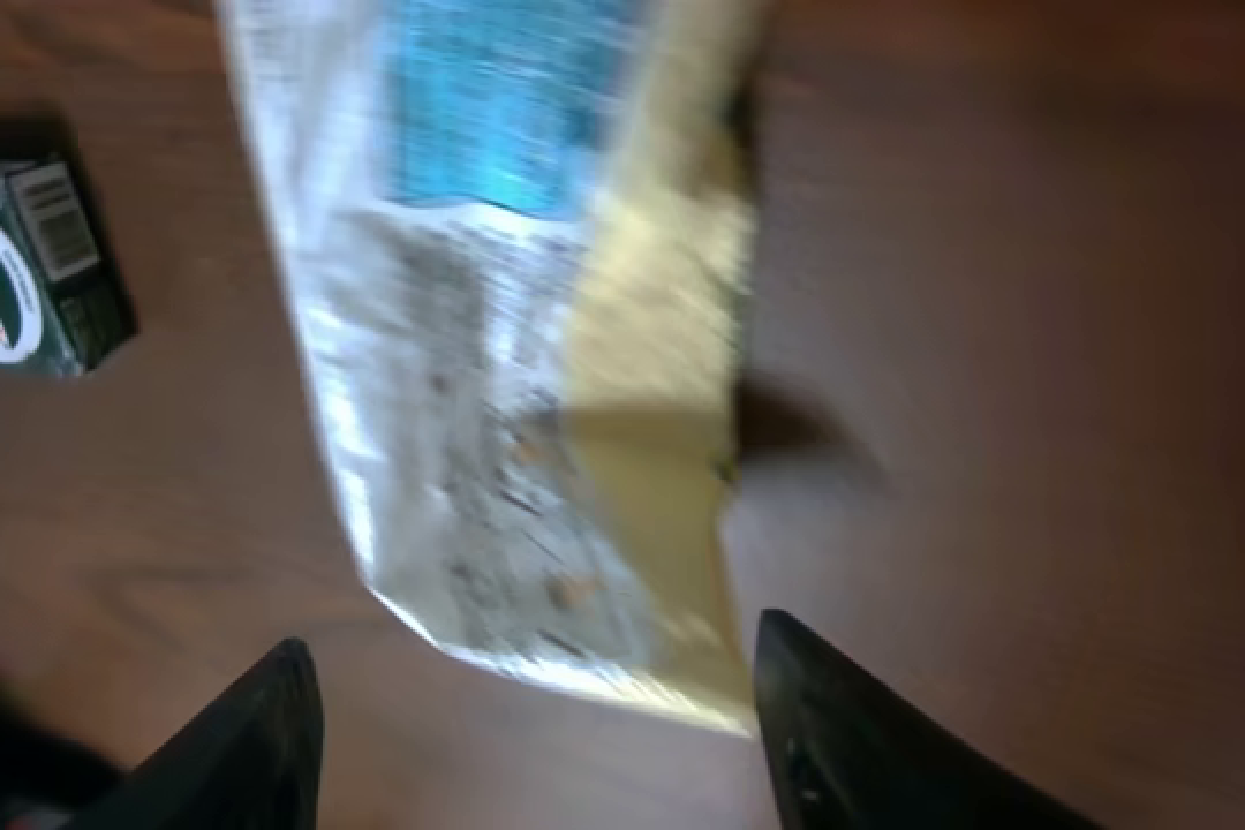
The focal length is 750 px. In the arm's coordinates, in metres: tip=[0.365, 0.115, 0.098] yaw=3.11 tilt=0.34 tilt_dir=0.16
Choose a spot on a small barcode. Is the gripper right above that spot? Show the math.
Small barcode: pixel (51, 208)
Where the gripper would land: (663, 357)
Offset right in the picture: about -0.176 m
Offset up in the picture: about 0.025 m
Picture right, in the arm's axes = (cos(yaw), sin(yaw)) = (cos(3.11), sin(3.11)) = (-1.000, 0.032)
Picture up, in the arm's axes = (-sin(yaw), cos(yaw)) = (-0.032, -1.000)
Move = offset right * picture right + offset up * picture up = -0.176 * (-1.000, 0.032) + 0.025 * (-0.032, -1.000) = (0.175, -0.031) m
Goal = tip + move = (0.365, 0.115) + (0.175, -0.031) = (0.540, 0.084) m
Distance to move = sqrt(0.175^2 + (-0.031)^2) = 0.178 m
Lined up (within 0.02 m)? 0.178 >= 0.02, so no
